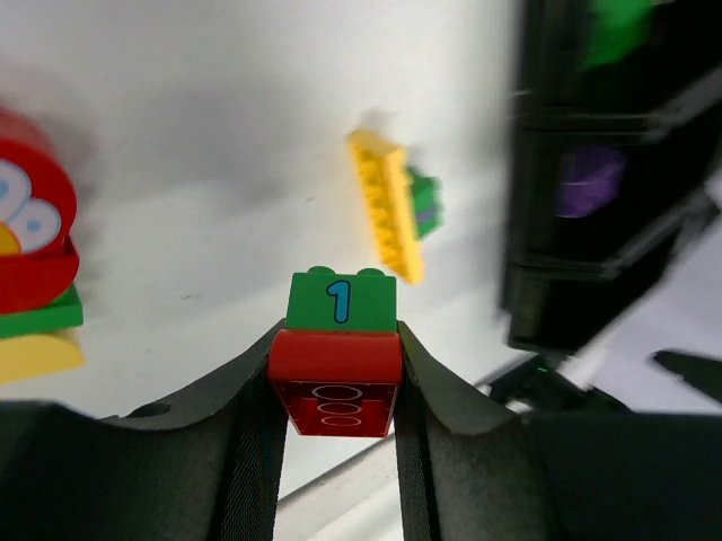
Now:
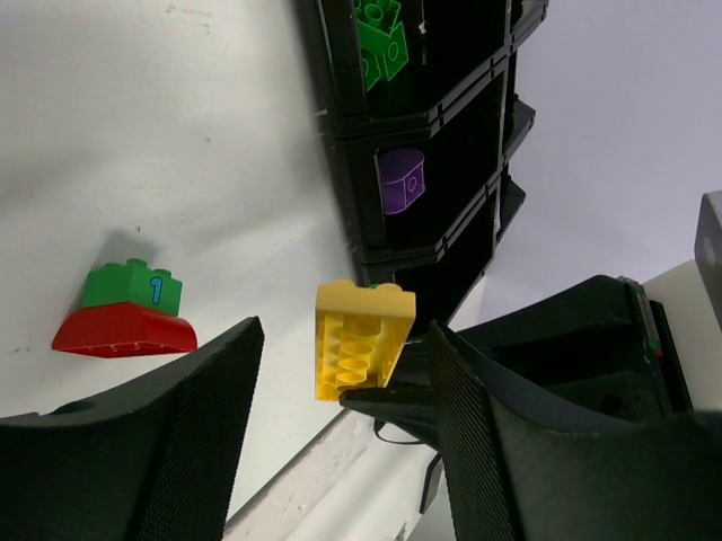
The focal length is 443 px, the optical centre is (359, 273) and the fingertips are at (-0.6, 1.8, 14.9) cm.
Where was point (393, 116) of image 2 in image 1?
[606, 112]
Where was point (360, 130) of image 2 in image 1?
[560, 123]
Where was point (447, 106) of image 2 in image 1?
[673, 110]
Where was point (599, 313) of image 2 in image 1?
out of view
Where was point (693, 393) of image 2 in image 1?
out of view
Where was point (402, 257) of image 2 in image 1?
[561, 267]
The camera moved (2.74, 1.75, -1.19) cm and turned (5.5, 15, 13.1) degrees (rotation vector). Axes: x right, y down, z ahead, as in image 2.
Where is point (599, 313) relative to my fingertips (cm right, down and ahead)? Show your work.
In image 1: out of view, so can't triangulate
Depth ~ 16.0 cm
Right of the camera = (x - centre x) * depth / focal length = (599 - 359) * 16.0 / 443 = 8.7 cm
Down from the camera = (y - centre y) * depth / focal length = (313 - 273) * 16.0 / 443 = 1.4 cm
From the fingertips = (right, down, depth) - fingertips = (8.7, 1.4, 16.0) - (-0.6, 1.8, 14.9) = (9.3, -0.4, 1.1) cm
If I closed now, would that point be between the fingertips? no
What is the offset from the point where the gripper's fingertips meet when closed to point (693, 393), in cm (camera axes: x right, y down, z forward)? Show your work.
In image 1: out of view, so can't triangulate
Depth ~ 15.1 cm
Right of the camera ~ 11.5 cm
Down from the camera ~ 4.2 cm
From the fingertips = (right, down, depth) - fingertips = (11.5, 4.2, 15.1) - (-0.6, 1.8, 14.9) = (12.1, 2.4, 0.2) cm
If I closed now, would that point be between the fingertips? no
